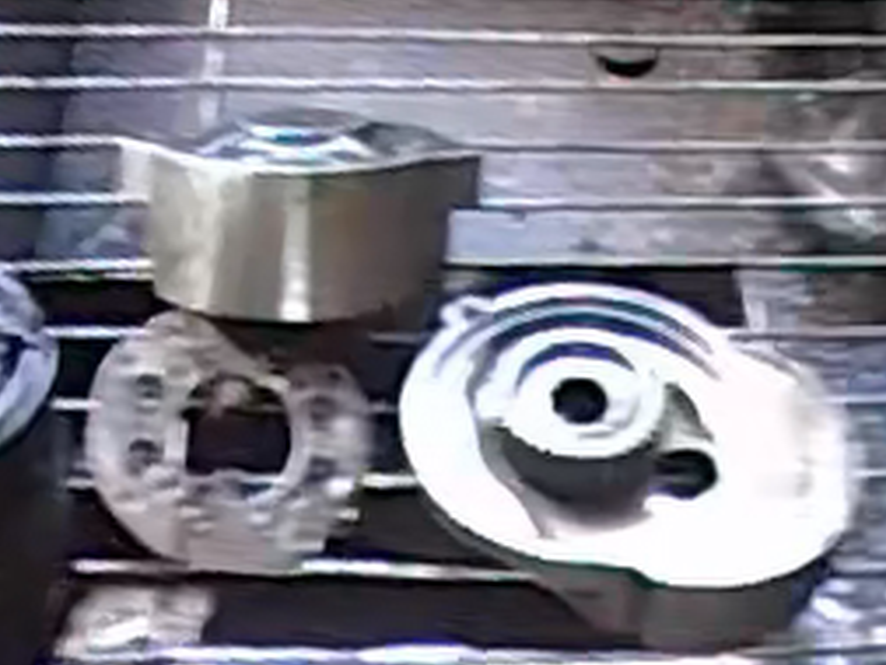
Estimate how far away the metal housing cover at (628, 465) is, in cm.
50.3
